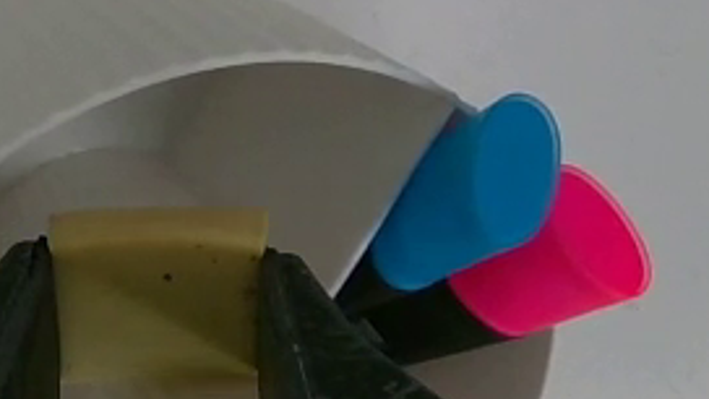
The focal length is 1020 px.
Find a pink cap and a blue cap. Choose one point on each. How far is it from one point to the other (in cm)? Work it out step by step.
Pink cap: at (585, 262), depth ~ 17.2 cm
Blue cap: at (475, 196), depth ~ 15.9 cm
Difference in the image plane ~ 2.5 cm
Depth difference = 17.2 - 15.9 = 1.3 cm
Total distance = sqrt(difference in the image plane**2 + depth difference**2) = sqrt(2.5**2 + 1.3**2) = 2.8 cm
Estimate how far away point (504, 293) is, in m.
0.183
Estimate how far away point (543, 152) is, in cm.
16.3
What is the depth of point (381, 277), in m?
0.181
